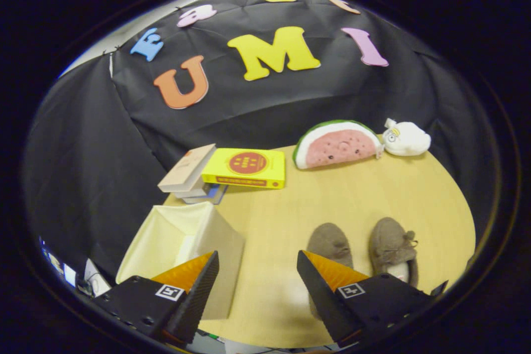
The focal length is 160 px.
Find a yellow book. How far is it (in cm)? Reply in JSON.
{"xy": [239, 167], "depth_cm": 51.7}
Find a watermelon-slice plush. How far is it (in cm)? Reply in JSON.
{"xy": [340, 141], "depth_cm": 44.0}
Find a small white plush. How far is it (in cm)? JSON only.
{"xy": [395, 140], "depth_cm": 38.7}
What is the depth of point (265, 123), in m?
0.741
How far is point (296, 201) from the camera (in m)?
0.429
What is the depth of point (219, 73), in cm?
58.5
